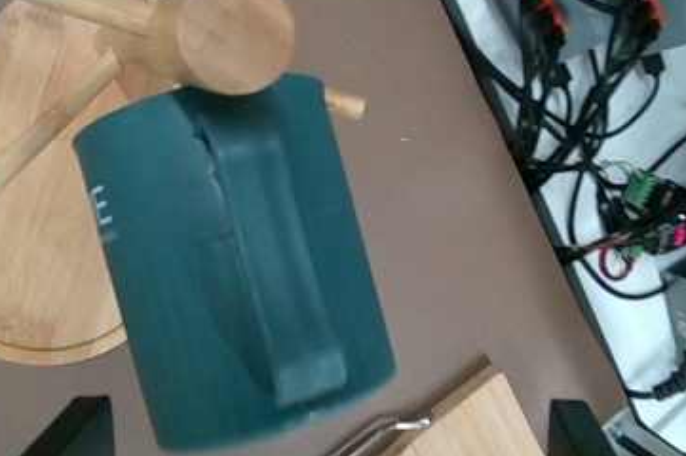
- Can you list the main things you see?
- Teal mug, wooden stand with pegs, wooden board, metal loop, cables, electronics
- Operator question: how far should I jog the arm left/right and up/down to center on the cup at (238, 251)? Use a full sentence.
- The in-plane displacement between the gripper axis and the cup at (238, 251) amounts to 2.4 cm left and 3.9 cm up.
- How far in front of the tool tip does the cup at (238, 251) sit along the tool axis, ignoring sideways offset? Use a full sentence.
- In the pointing direction, the distance still to close between the jaws and the cup at (238, 251) is 2.1 cm.
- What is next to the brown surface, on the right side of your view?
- A tangle of black cables and some electronics is next to the brown surface.
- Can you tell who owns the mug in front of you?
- No, I can't tell who owns it.
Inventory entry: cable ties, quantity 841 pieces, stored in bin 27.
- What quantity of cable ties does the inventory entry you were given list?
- The entry lists 841 pieces of cable ties.
